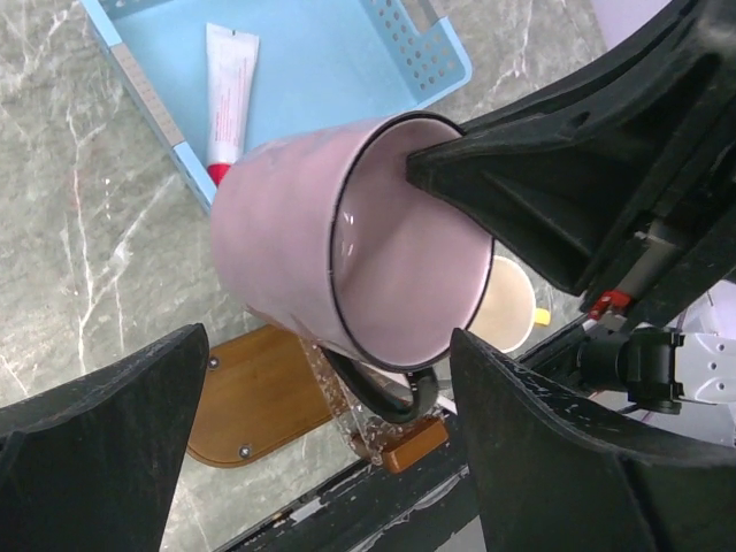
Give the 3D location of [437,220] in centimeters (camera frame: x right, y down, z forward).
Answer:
(2.9, -2.3, 20.9)

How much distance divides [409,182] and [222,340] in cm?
28.9

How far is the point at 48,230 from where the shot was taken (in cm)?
38.0

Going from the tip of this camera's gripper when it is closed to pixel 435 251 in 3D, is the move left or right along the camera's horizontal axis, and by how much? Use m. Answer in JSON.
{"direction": "right", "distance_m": 0.040}

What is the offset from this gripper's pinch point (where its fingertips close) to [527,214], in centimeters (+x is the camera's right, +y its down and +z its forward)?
(6.8, -4.0, 2.7)

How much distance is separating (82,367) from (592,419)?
0.400 metres

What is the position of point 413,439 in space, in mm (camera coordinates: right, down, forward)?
(36, 132, 401)

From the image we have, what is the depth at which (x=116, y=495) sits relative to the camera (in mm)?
88

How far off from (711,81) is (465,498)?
51.2 centimetres

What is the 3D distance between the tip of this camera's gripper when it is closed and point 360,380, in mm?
71

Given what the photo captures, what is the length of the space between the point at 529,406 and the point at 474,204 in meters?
0.113

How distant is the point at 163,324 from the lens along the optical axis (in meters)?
0.412

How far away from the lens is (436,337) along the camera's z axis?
19.2 cm

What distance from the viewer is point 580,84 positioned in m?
0.149

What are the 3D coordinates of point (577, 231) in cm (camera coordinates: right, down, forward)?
(6.7, -1.4, 16.1)

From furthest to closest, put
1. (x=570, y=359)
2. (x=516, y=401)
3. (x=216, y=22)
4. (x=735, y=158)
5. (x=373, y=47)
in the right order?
1. (x=570, y=359)
2. (x=373, y=47)
3. (x=216, y=22)
4. (x=735, y=158)
5. (x=516, y=401)

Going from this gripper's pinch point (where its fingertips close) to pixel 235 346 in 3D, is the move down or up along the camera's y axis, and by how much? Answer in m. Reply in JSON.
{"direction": "down", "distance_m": 0.041}

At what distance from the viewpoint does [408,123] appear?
0.538ft

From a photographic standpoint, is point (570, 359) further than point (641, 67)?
Yes

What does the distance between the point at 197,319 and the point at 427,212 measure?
284 mm

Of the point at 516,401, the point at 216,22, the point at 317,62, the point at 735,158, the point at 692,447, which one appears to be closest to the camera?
the point at 692,447

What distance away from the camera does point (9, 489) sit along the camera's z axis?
0.059m

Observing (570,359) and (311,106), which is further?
(570,359)

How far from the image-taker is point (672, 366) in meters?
0.502

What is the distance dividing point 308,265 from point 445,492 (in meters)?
0.447

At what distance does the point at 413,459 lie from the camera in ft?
1.313
